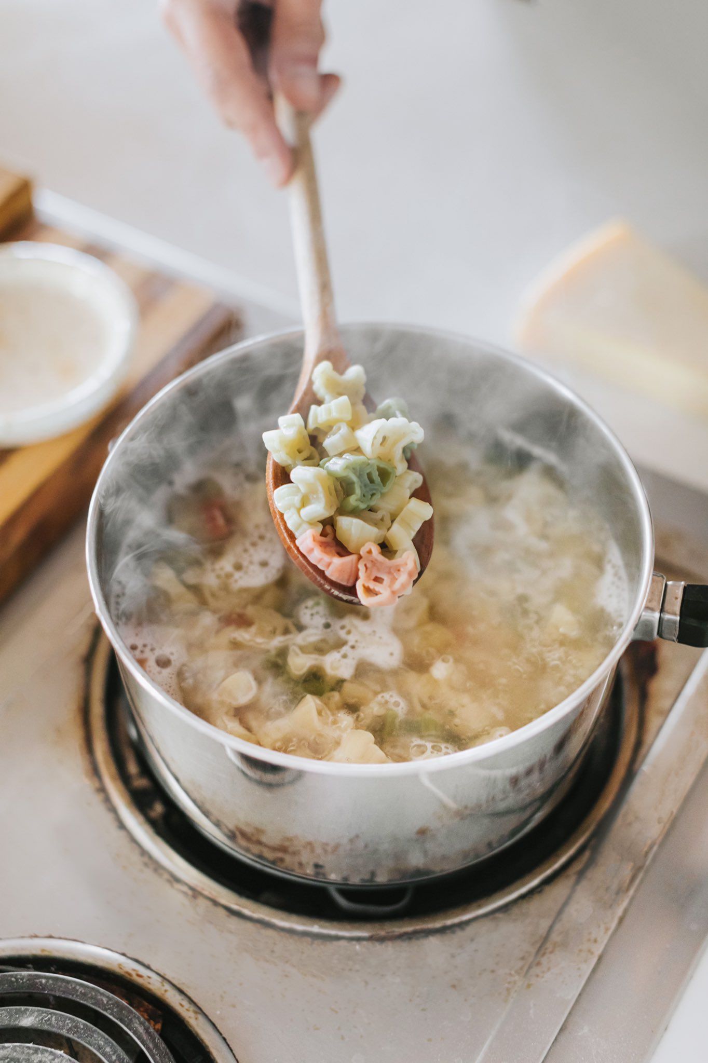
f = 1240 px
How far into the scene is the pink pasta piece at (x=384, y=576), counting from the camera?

Roughly 45 centimeters

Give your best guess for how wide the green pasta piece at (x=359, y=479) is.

Roughly 2 centimeters

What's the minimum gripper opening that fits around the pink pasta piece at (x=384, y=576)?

Roughly 2 centimeters

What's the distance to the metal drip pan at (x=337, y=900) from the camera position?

Roughly 49 centimeters

